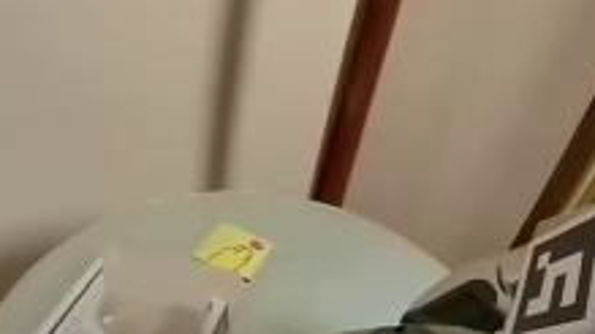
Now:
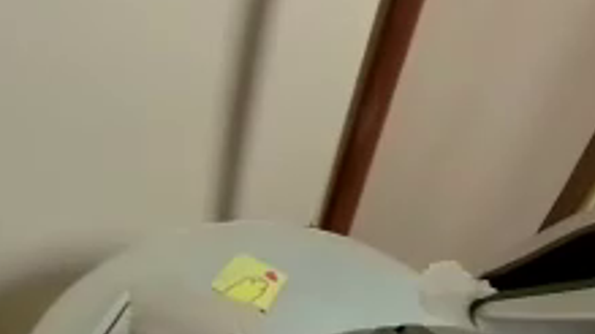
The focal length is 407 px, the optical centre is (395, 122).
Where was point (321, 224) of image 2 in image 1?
[313, 195]
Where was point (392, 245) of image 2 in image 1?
[387, 217]
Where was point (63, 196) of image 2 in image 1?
[47, 175]
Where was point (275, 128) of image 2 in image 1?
[264, 104]
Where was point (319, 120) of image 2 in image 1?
[309, 96]
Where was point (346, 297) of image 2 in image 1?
[335, 266]
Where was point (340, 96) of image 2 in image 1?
[330, 71]
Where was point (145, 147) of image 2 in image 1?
[130, 123]
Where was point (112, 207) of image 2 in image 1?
[98, 186]
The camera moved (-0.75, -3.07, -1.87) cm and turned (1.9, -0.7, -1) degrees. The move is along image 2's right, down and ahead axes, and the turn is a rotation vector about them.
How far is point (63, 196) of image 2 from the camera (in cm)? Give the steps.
Match in image 1: (47, 175)
Lens distortion: too large to triangulate
Estimated depth ≈ 57.7 cm
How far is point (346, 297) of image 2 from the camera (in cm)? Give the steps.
Match in image 1: (335, 266)
Lens distortion: too large to triangulate
Estimated depth ≈ 46.0 cm
